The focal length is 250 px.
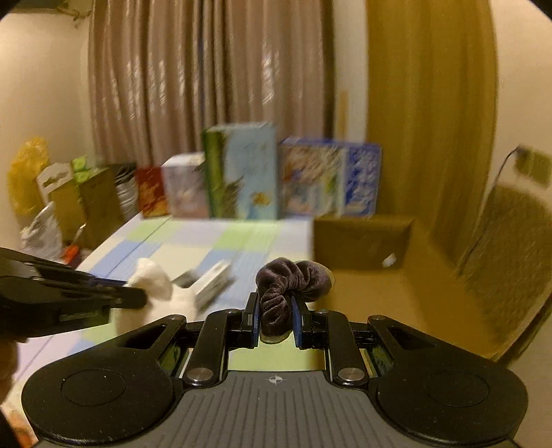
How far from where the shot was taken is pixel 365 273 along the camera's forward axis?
0.529 metres

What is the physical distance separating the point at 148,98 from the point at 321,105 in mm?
1149

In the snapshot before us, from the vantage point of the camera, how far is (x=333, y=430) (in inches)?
1.56

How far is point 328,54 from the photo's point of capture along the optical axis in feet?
4.011

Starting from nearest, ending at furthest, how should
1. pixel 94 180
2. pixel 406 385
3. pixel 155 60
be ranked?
pixel 406 385, pixel 94 180, pixel 155 60

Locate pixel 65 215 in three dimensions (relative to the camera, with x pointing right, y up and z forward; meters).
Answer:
(-1.120, 0.126, 1.039)

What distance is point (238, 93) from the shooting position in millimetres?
1400

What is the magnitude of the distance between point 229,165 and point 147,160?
126.4 centimetres

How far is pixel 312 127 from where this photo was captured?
147.3cm

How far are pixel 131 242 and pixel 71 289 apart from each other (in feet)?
2.067

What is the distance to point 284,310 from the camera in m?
0.128

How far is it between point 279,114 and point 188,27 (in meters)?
0.880

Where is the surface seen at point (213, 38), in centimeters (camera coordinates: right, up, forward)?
(-38.2, 124.1, 121.1)

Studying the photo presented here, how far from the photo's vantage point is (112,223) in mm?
1368

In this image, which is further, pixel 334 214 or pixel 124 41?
pixel 124 41

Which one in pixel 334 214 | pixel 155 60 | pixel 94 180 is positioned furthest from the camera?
pixel 155 60

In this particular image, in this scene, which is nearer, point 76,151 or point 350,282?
point 350,282

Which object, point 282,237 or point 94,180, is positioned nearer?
point 282,237

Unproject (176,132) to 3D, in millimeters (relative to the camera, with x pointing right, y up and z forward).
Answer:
(-674, 726, 1568)

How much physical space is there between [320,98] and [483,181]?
1.031m

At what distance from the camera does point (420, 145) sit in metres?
0.693

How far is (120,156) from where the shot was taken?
168.9 cm

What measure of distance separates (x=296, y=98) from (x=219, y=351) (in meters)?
1.620
